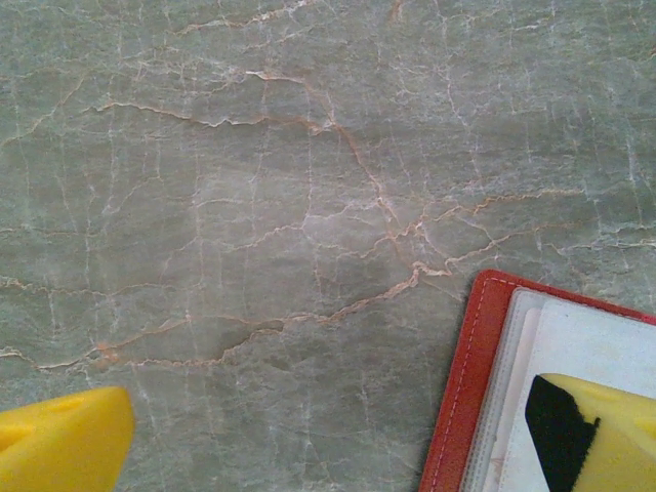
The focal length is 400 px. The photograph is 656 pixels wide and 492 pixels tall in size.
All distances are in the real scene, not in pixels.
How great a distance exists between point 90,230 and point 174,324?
52 mm

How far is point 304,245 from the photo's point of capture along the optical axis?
0.154 metres

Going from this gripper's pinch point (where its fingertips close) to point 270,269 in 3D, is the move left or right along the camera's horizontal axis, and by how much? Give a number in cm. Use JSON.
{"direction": "left", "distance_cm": 2.1}

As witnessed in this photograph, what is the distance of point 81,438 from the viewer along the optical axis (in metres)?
0.077

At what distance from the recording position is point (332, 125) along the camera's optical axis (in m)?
0.159

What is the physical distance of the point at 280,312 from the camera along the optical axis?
0.152 meters

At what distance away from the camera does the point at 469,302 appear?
14.4cm

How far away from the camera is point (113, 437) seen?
3.43 inches

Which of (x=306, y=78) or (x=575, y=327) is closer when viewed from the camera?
(x=575, y=327)

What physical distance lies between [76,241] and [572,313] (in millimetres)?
187

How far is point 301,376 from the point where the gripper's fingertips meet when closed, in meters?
0.058

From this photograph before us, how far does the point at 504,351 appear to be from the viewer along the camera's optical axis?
0.453ft

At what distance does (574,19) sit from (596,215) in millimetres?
78

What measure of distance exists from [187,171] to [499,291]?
0.127m

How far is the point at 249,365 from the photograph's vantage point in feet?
0.496

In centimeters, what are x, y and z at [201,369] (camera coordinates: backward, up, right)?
(-15.2, -4.6, -4.6)

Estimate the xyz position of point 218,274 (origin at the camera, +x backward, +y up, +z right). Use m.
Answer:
(-0.155, -0.010, -0.040)

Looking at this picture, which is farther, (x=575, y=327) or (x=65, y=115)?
(x=65, y=115)

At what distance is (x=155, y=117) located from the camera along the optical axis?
16.3 cm

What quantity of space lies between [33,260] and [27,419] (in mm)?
110

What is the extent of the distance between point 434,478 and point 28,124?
0.211 meters

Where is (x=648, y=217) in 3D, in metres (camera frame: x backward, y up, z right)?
(-0.148, 0.011, 0.120)

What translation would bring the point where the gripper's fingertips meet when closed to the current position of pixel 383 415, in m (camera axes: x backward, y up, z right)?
(-0.053, -0.027, 0.021)

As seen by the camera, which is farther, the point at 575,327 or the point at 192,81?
the point at 192,81

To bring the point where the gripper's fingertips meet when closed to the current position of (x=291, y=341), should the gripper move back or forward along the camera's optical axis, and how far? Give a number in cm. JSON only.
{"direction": "forward", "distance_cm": 5.8}
